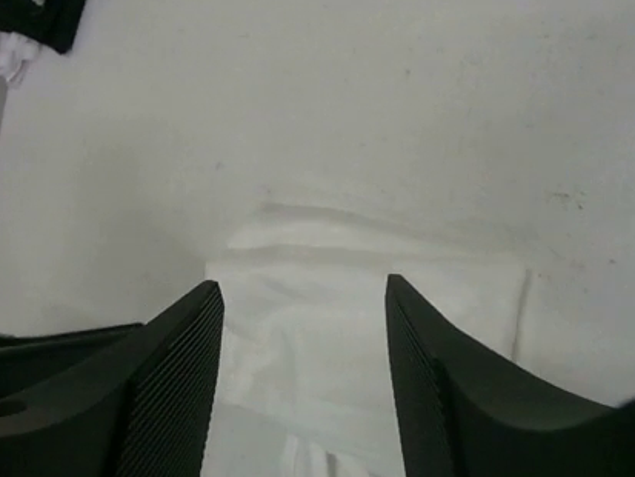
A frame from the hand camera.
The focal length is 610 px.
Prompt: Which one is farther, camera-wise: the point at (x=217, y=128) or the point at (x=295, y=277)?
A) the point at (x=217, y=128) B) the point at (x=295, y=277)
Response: A) the point at (x=217, y=128)

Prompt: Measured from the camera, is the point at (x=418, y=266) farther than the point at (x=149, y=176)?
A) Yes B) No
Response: B) No

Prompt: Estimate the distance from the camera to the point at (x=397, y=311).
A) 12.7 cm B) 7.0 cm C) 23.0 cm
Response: A) 12.7 cm

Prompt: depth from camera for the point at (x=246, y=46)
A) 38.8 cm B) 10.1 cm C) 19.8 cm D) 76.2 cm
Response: A) 38.8 cm

